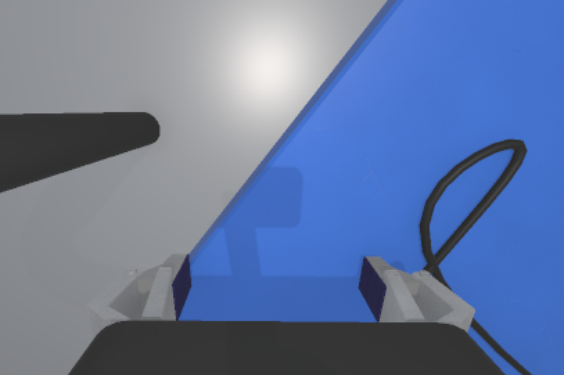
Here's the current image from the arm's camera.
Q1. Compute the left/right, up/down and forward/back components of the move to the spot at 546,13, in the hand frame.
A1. 11.0 centimeters to the right, 12.1 centimeters up, 0.5 centimeters forward

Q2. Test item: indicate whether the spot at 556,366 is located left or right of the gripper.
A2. Right

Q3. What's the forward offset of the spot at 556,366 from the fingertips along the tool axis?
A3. 0.5 centimeters

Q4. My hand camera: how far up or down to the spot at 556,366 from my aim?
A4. 8.0 centimeters down

